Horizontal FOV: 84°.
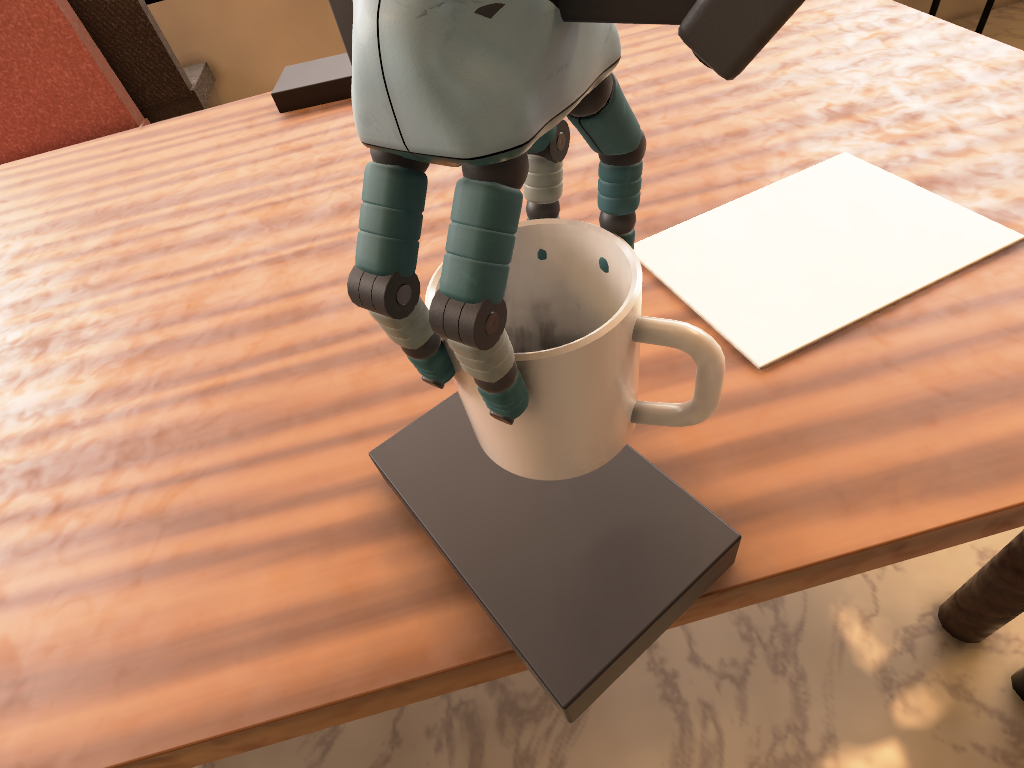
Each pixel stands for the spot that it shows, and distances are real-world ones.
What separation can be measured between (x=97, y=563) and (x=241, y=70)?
6.851ft

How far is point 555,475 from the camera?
26.5 cm

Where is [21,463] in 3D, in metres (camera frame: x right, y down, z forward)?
(-0.460, 0.075, 0.529)

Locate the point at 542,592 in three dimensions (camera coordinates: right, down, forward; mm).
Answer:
(18, 121, 327)

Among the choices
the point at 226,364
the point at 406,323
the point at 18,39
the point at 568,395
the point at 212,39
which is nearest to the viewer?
the point at 406,323

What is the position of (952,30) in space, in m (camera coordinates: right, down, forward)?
(0.604, -0.484, 0.773)

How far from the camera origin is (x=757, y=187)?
61.4 cm

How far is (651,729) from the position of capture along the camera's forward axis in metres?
0.933

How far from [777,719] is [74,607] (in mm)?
977

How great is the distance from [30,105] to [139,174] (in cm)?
112.6

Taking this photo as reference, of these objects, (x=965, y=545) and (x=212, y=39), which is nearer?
(x=965, y=545)

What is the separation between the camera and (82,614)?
0.413 m

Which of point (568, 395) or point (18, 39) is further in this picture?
point (18, 39)

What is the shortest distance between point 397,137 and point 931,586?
4.013ft

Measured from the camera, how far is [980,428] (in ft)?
1.271

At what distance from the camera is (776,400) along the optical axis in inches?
16.95

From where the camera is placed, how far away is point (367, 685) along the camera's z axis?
1.137 feet

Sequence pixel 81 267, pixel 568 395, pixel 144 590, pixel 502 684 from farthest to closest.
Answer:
1. pixel 502 684
2. pixel 81 267
3. pixel 144 590
4. pixel 568 395

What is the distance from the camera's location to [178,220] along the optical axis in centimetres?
80.0

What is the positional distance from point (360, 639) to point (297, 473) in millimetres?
156

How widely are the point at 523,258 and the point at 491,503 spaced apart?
17.1cm

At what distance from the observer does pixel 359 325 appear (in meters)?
0.576
